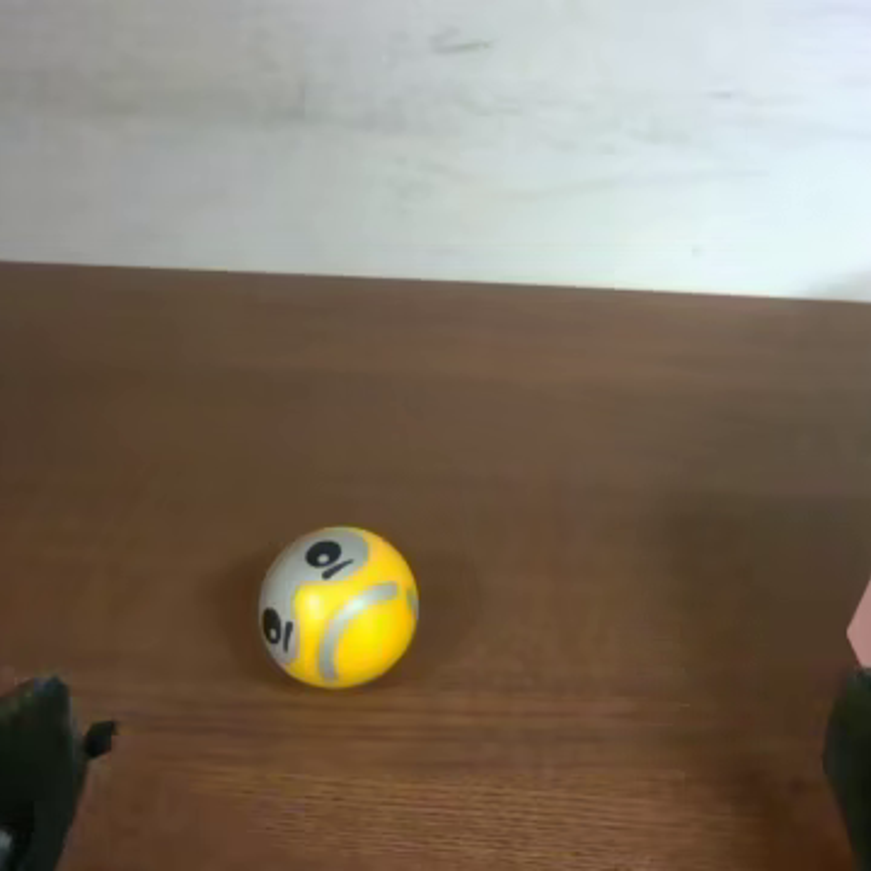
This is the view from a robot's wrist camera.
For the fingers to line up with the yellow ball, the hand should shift 4.3 centimetres left.
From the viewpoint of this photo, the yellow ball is 27.4 centimetres away.
